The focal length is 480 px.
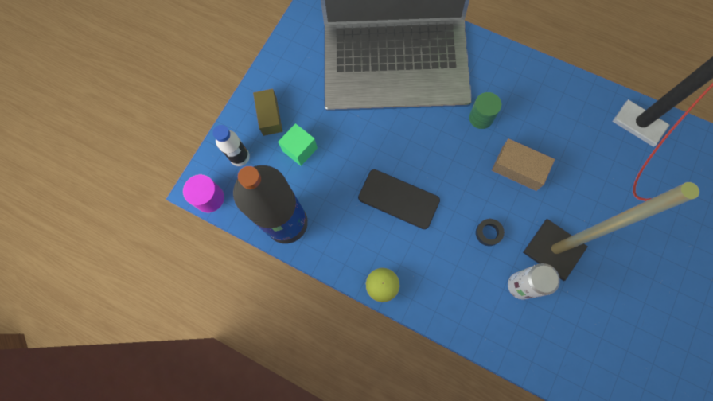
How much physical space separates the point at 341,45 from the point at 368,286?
540 millimetres

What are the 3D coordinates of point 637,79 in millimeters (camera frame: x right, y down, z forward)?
(1183, -511, 2006)

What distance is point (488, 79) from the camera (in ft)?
3.44

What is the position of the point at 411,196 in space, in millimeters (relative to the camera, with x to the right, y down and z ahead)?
(112, -7, 977)

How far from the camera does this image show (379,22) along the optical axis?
1082 millimetres

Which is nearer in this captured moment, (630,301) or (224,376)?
(630,301)

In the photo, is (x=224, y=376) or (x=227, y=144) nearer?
(x=227, y=144)

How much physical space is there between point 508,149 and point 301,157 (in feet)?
1.38

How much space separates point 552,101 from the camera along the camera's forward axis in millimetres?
1031

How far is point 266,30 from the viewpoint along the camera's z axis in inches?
83.83

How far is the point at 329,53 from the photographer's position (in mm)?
1066

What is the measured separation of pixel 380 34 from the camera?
1073 mm

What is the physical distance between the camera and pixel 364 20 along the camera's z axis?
42.25 inches

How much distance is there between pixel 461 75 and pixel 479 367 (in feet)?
3.73

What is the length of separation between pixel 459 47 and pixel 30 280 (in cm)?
183.4

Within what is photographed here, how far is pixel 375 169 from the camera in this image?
1.00 meters

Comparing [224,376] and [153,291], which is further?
[153,291]
